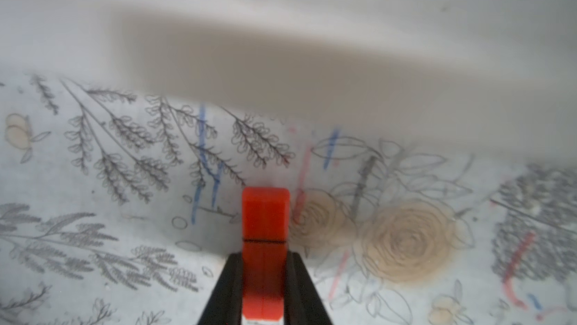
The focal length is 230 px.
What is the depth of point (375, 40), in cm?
7.7
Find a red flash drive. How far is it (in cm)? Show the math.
Location: (265, 202)
Opposite edges: (242, 252), (286, 254)
Apparent span = √((286 - 242)² + (254 - 252)²) = 44 px
Physical span ≈ 1.6 cm
Depth = focal length · physical span / apparent span = 230 · 1.6 / 44 = 8.4 cm
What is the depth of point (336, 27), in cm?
7.6
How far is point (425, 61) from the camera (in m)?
0.078
